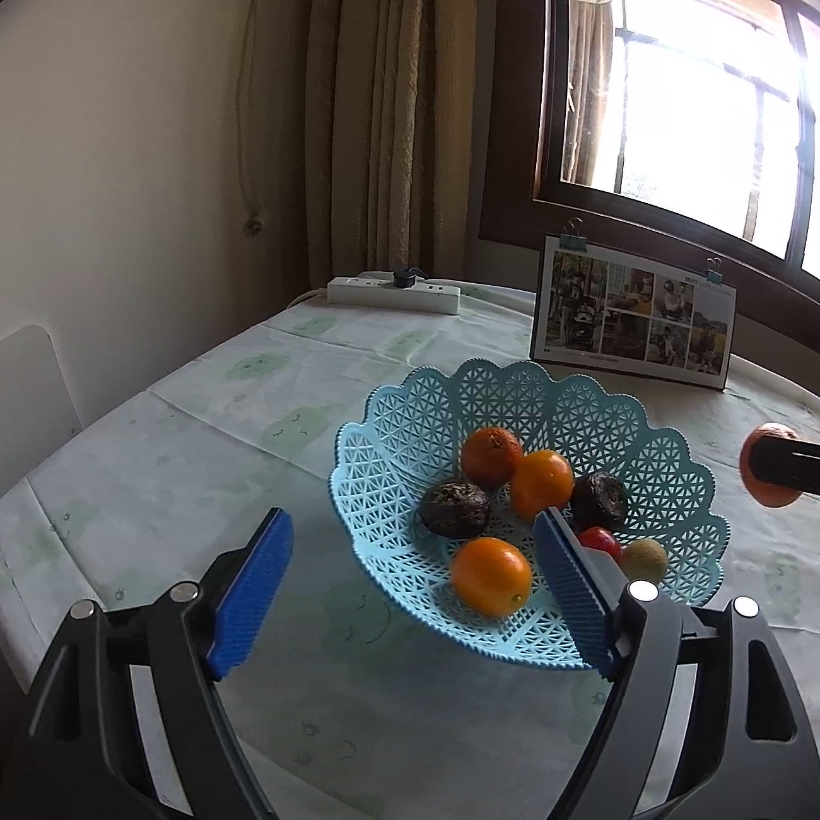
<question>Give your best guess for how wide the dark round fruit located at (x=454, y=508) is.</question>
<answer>3.8 centimeters</answer>
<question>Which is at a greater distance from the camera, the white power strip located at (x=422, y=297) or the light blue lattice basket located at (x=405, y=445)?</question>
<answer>the white power strip</answer>
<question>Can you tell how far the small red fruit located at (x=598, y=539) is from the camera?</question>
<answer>18.1 centimeters</answer>
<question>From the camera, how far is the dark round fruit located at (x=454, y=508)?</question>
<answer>20.0 centimeters</answer>
